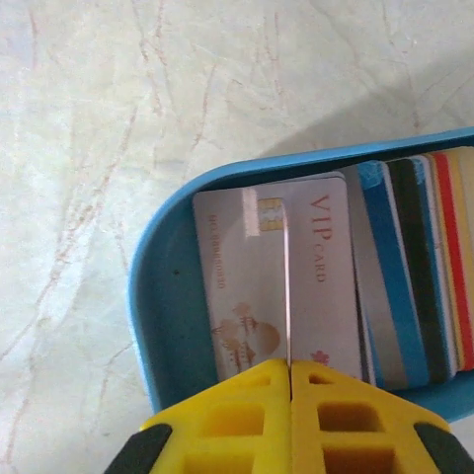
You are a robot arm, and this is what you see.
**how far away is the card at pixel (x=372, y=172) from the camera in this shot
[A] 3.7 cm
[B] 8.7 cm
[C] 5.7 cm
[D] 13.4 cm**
D

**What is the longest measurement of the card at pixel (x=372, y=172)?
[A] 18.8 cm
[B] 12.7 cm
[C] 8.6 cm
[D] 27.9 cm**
C

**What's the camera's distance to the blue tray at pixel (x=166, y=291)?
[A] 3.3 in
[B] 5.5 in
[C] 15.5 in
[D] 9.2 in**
B

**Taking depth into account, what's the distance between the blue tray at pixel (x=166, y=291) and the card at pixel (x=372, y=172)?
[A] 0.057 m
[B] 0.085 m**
B

